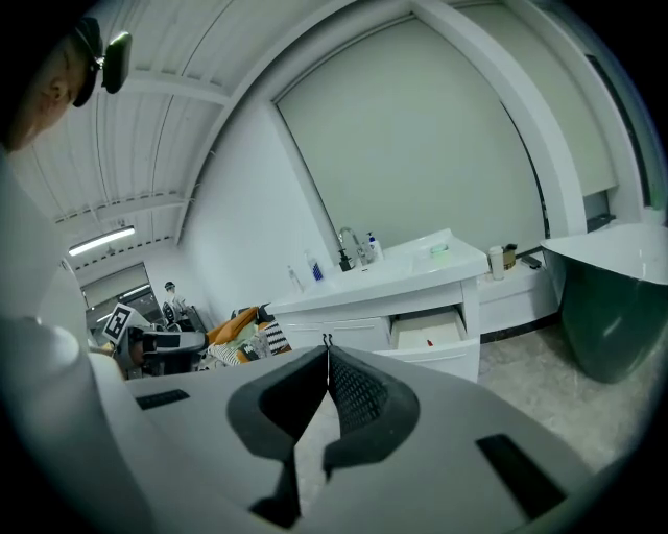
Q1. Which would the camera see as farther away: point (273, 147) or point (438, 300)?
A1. Point (273, 147)

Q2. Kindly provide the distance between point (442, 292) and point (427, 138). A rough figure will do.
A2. 1.01 m

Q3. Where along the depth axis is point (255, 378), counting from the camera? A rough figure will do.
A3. 0.07 m

